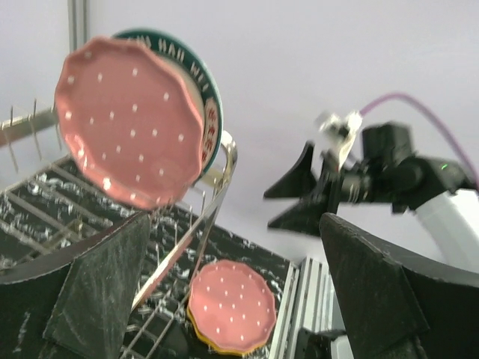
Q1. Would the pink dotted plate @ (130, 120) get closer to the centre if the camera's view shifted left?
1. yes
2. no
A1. 1.

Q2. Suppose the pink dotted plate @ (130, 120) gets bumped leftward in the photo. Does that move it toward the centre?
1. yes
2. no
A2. 2.

